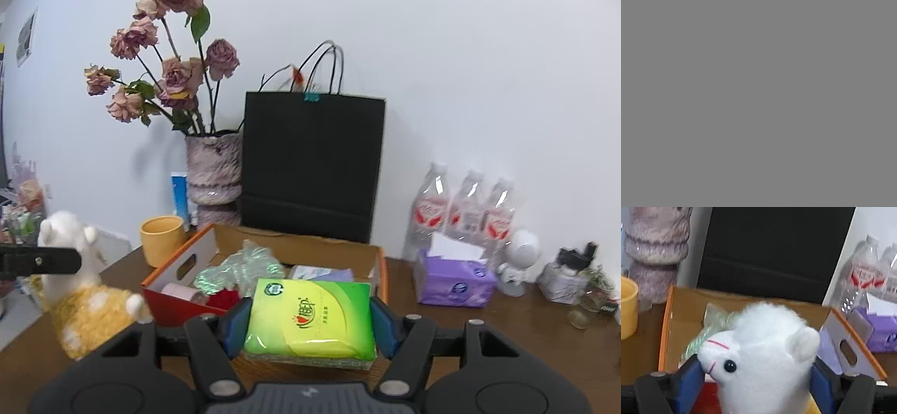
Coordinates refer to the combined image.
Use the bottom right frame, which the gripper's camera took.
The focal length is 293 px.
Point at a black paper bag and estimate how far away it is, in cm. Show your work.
Location: (779, 226)
Endpoints: (710, 217), (842, 248)
Size in pixels = √((842 − 710)² + (248 − 217)²) = 136 px
Real size ≈ 25.6 cm
Distance = focal length × real size / size in pixels = 293 × 25.6 / 136 = 55.2 cm
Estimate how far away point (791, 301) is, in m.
0.580
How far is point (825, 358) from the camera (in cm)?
48.9
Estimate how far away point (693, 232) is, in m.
0.630
